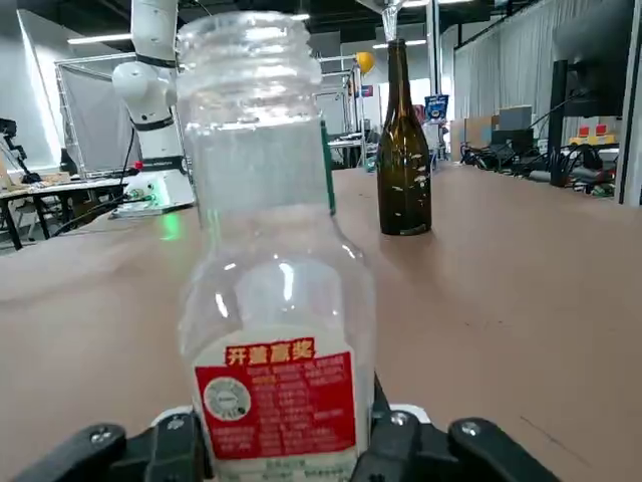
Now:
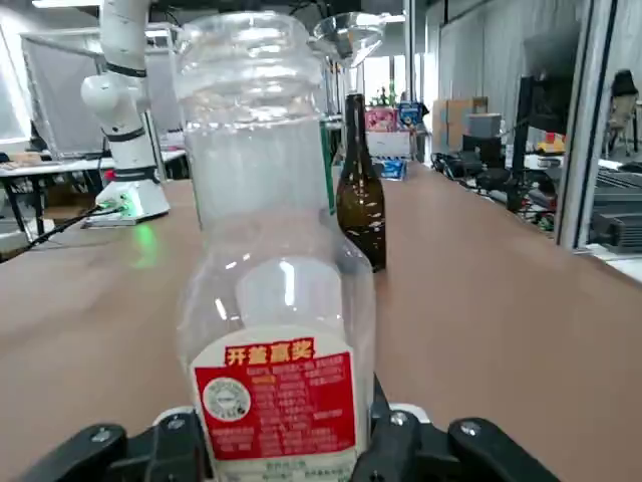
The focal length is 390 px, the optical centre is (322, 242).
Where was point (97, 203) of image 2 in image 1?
[125, 192]
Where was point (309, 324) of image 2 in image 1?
moved
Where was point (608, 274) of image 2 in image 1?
out of view
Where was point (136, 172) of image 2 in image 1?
[165, 161]
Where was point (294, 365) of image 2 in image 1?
moved
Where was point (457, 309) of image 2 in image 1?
[522, 257]
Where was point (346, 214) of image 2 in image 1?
[386, 172]
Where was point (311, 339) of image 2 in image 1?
moved
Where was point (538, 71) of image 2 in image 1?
[571, 56]
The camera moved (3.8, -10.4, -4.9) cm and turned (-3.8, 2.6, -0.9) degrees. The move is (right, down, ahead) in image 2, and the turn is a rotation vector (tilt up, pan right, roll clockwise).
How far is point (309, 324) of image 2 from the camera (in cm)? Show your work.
Same point in image 1: it moved, so can't triangulate
Depth by eye ≈ 9.9 cm
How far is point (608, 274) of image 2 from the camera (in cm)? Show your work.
Same point in image 1: out of view, so can't triangulate
Depth by eye ≈ 60.4 cm
